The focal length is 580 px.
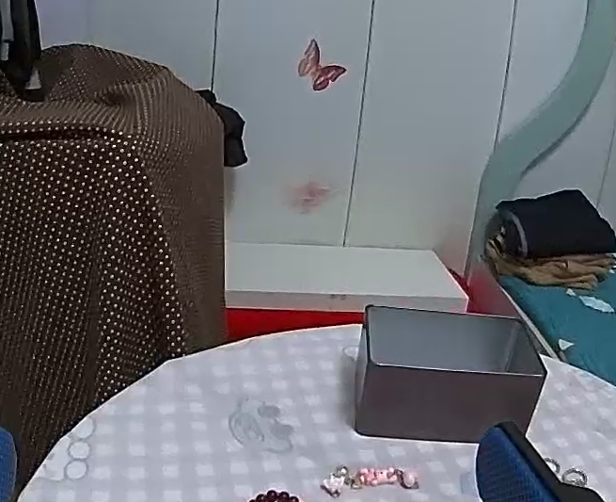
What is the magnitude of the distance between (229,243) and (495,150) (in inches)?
31.32

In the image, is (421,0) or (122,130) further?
(421,0)

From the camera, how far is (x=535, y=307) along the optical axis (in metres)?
1.292

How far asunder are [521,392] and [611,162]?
1.462 meters

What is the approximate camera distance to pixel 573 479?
0.392 meters

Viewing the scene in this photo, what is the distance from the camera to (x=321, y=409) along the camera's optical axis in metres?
0.462

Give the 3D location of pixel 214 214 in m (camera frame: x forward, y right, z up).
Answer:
(1.133, -0.183, 0.073)

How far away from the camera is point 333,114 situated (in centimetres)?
150.5

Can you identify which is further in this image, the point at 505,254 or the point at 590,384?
the point at 505,254

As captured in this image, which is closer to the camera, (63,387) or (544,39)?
(63,387)

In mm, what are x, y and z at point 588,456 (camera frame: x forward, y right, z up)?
(419, 236, -166)

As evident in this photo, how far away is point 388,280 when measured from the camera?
1448mm

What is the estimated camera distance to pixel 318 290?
53.81 inches

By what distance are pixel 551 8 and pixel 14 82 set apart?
1.409 m

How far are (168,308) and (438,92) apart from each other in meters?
1.022

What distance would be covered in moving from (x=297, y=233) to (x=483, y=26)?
0.777 metres

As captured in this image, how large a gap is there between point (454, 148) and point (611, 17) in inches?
24.90

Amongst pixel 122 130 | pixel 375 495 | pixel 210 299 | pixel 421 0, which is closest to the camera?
pixel 375 495

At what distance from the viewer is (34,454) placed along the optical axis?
91.7 centimetres

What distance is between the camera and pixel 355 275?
146.0 centimetres

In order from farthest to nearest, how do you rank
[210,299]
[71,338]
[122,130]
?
[210,299] > [71,338] > [122,130]

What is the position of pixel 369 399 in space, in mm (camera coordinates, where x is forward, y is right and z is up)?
(423, 47, -111)

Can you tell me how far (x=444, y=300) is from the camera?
4.513 ft
